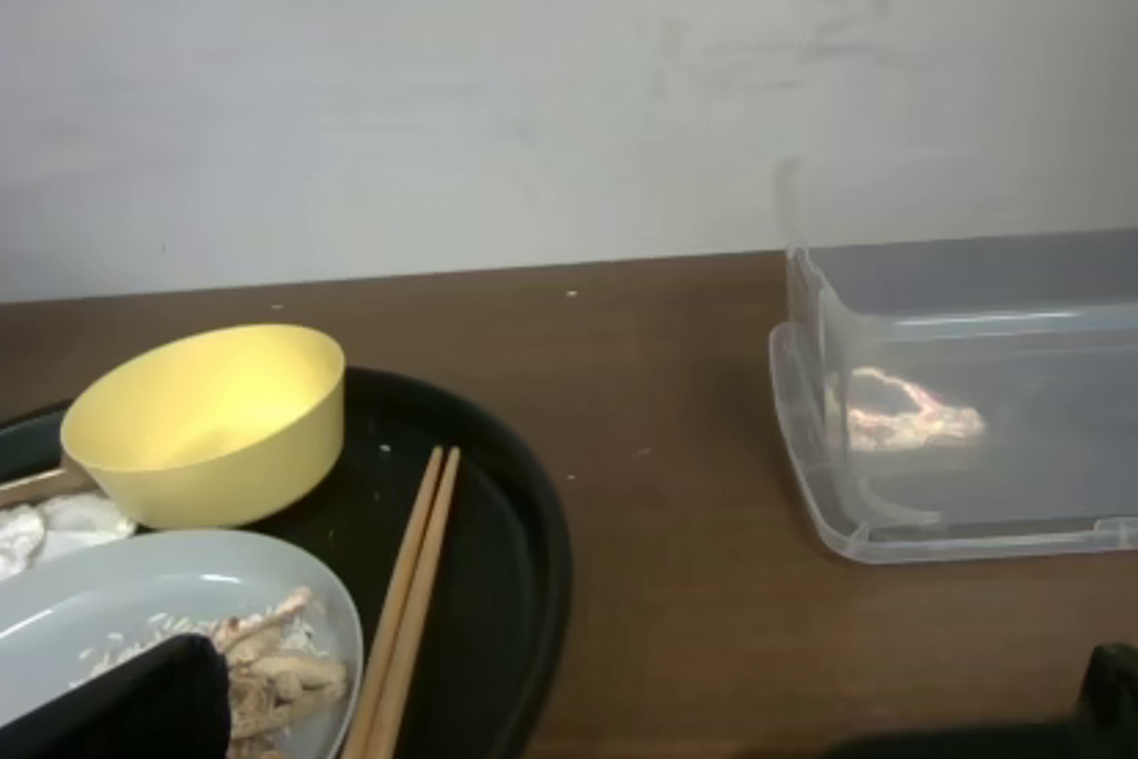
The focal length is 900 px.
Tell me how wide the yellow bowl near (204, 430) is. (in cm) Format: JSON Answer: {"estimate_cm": 12}
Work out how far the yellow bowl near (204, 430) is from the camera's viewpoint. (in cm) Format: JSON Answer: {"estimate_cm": 44}
